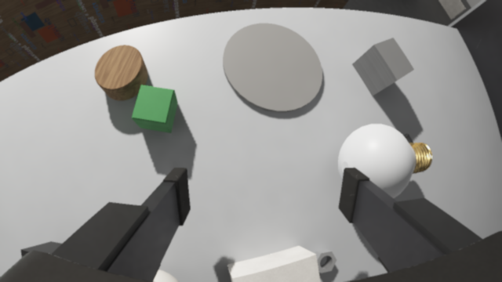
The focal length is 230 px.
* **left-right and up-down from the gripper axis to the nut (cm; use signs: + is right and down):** [5.1, 7.3]
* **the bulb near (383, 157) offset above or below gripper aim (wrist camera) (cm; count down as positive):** -1.5
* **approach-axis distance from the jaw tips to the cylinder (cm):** 3.5
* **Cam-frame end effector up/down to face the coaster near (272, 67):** up
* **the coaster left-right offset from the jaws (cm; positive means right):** 1.0
